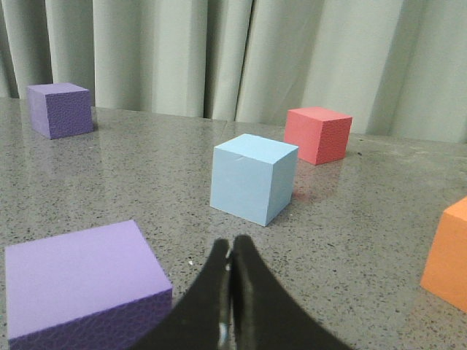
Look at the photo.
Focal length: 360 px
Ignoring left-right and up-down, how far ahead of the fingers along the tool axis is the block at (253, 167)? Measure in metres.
About 0.191 m along the axis.
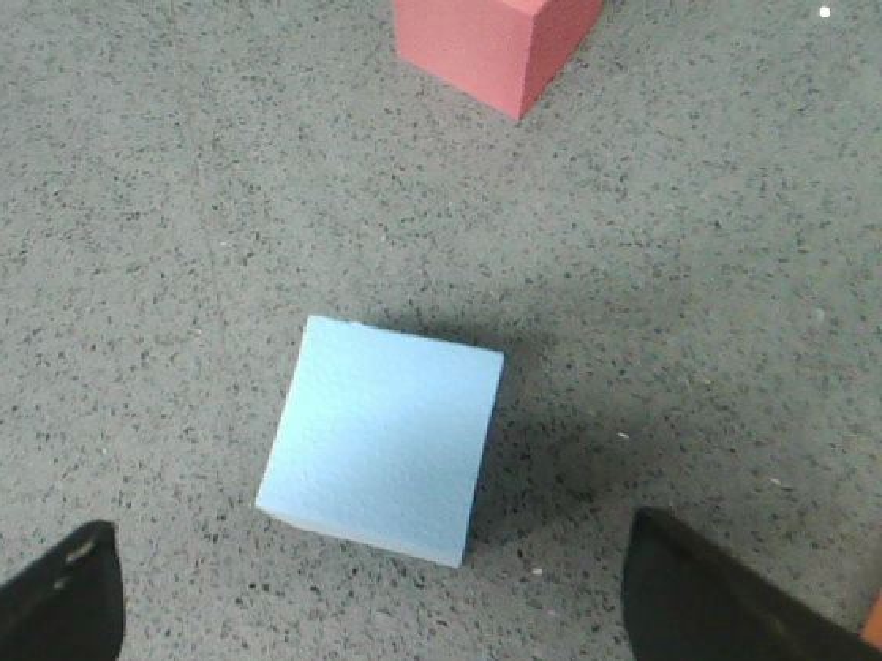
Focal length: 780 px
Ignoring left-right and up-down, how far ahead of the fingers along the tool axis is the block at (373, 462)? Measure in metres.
About 0.098 m along the axis.
